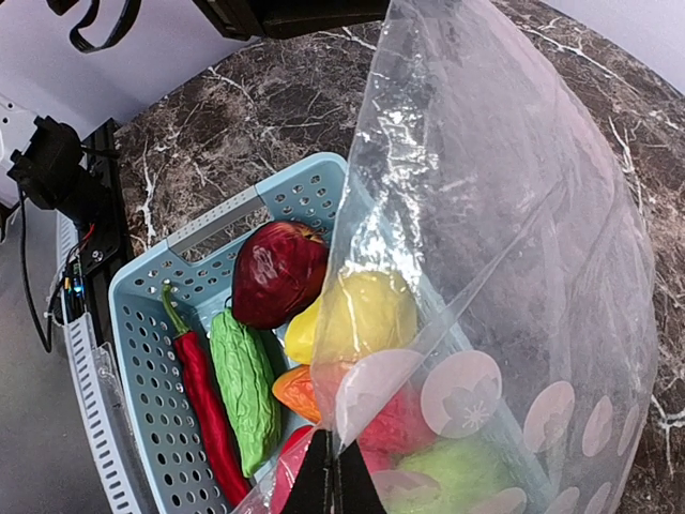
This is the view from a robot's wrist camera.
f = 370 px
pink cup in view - N
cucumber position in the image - (245, 386)
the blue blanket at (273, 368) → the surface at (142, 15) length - Not found
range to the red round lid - No red round lid in view
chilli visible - Y
